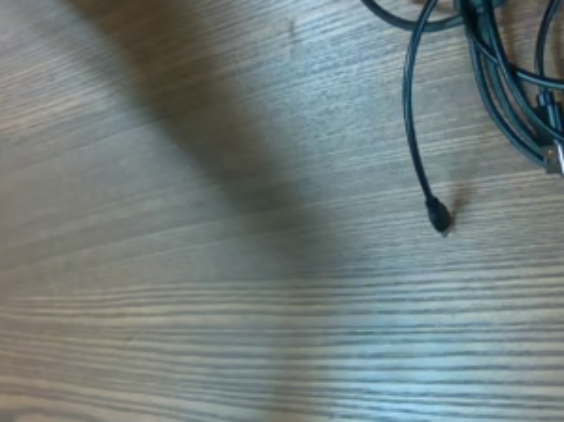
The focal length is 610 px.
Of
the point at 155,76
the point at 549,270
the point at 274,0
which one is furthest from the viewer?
the point at 155,76

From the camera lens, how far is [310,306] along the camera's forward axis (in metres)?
0.36

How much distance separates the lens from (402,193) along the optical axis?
30.5cm

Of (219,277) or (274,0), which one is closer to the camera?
(274,0)

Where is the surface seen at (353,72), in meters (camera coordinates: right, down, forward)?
(0.036, -0.067, 0.300)

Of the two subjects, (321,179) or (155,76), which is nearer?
(321,179)

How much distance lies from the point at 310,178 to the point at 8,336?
0.34 m

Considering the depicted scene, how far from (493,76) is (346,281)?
0.449ft

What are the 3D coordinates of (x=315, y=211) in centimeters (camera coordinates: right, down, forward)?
(1.9, 0.1, 33.6)

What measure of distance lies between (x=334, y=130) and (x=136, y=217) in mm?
159

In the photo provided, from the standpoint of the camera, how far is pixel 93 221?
1.417 feet

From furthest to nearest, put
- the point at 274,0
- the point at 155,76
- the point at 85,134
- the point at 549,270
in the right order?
the point at 85,134 > the point at 155,76 > the point at 274,0 > the point at 549,270

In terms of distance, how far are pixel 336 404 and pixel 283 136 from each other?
166 millimetres

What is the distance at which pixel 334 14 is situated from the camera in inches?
11.68

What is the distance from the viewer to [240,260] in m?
0.38

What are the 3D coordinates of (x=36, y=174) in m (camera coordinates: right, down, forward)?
(-0.168, -0.025, 0.447)

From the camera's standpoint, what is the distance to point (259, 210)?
356mm

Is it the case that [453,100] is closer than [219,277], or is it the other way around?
[453,100]

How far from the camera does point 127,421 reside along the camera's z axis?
48.6 centimetres

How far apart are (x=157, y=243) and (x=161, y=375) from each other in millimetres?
106

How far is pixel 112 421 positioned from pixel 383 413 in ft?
0.81

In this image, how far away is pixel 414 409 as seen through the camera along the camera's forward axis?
13.46 inches

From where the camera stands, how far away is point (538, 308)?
11.22 inches
